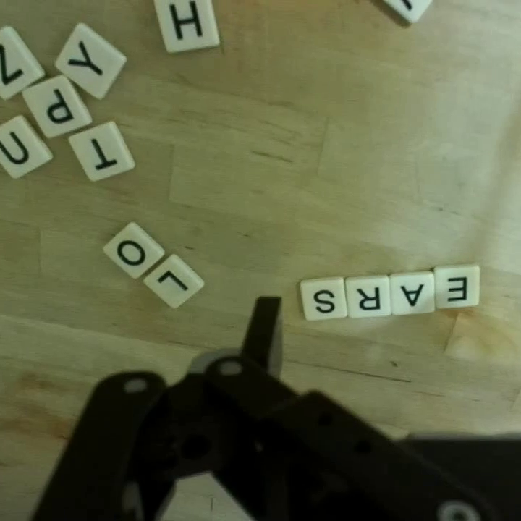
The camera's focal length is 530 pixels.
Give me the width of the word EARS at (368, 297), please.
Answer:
Roughly 18 millimeters.
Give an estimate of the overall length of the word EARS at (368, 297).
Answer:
Roughly 76 millimeters.
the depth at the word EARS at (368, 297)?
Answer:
Roughly 226 millimeters.
